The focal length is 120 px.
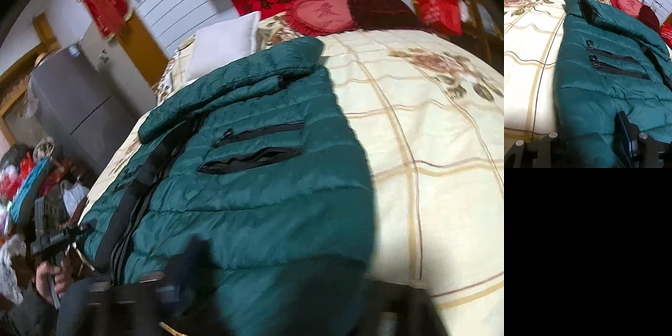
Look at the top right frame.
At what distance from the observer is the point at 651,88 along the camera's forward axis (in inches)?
6.72

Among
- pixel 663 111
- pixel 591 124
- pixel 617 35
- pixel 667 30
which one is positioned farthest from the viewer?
pixel 667 30

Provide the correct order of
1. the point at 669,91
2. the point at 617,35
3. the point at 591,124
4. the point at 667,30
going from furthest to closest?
the point at 667,30, the point at 617,35, the point at 669,91, the point at 591,124

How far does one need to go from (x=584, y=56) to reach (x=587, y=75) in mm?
41

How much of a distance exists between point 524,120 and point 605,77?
0.111 m

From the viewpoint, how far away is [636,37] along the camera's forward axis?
0.287 meters

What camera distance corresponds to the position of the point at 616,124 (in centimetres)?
10.4

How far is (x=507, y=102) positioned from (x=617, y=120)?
0.120 meters

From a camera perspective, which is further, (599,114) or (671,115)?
(671,115)

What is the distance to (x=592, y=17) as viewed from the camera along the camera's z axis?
0.236 m

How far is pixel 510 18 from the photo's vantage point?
19.9 cm

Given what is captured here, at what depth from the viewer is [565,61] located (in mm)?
145

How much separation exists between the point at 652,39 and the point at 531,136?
0.382 metres

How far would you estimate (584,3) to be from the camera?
0.258 meters

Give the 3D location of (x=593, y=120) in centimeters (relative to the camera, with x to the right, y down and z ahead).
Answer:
(0.5, 3.2, 9.8)

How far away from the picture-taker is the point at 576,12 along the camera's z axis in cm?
25.7

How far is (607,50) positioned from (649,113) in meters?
0.130

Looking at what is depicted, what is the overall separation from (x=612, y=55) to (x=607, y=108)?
115 millimetres

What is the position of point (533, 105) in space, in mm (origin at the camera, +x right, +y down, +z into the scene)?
(-62, 23, 119)

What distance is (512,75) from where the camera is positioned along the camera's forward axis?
0.127 metres

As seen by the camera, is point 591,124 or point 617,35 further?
point 617,35

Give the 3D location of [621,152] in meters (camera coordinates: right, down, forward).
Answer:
(0.029, 0.061, 0.086)

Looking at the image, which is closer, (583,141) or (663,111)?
(583,141)
